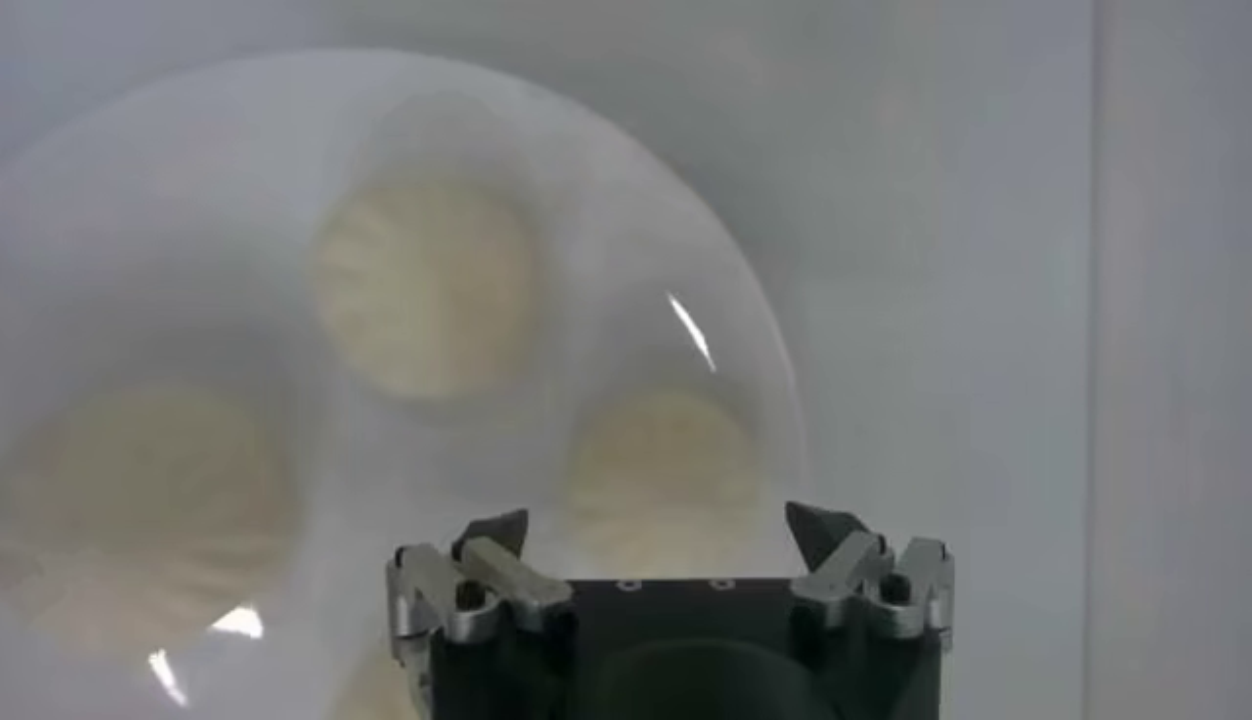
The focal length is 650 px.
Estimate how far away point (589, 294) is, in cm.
25.9
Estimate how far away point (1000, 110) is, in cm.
34.5
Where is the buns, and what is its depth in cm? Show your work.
Location: (429, 290)
Edge pixels: (427, 173), (427, 400)
Size in pixels = 400 - 173 = 227 px
Actual size ≈ 8.4 cm
Depth = focal length * actual size / size in pixels = 650 * 8.4 / 227 = 24.1 cm
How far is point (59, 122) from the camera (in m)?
0.213
